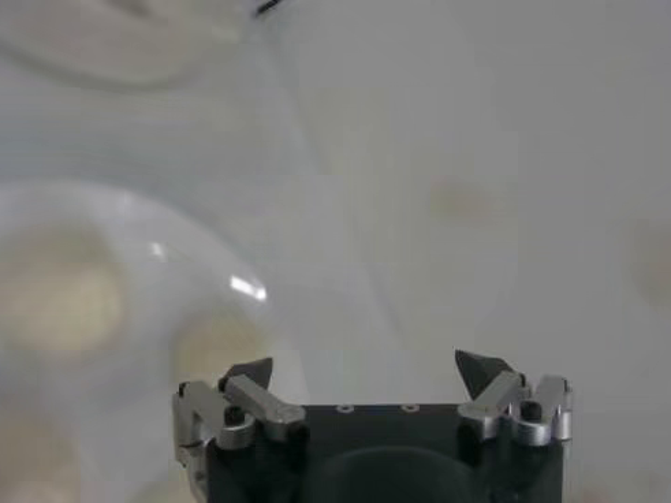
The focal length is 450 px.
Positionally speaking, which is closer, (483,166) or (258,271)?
(258,271)

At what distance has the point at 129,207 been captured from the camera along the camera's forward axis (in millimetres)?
389

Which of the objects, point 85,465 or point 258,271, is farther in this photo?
point 258,271

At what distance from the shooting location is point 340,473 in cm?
12.6

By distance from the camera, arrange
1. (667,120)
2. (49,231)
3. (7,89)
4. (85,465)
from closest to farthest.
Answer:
(85,465)
(49,231)
(7,89)
(667,120)

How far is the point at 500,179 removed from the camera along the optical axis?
1.704 feet

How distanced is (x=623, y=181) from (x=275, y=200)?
38.2 cm

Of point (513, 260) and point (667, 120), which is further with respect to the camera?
point (513, 260)

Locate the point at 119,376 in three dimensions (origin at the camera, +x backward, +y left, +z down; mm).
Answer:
(-312, 148, 86)

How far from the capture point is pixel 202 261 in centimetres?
39.5

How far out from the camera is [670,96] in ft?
1.396

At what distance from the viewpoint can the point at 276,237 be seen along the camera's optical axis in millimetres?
527

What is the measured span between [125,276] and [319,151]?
0.368 meters

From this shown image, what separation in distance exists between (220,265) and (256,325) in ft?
0.207

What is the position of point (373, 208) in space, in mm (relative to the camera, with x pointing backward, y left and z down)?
(-612, -52, -58)

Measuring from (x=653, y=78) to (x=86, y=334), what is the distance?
540 millimetres

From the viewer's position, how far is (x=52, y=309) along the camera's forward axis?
0.294m

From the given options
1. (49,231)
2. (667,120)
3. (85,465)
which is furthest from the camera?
(667,120)

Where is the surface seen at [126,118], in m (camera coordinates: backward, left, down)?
(-0.430, 0.196, -0.125)

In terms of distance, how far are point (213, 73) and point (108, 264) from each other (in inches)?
13.02

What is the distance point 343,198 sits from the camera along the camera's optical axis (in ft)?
2.080

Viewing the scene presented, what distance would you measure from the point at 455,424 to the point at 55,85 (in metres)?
0.408

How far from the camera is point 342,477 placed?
0.124m
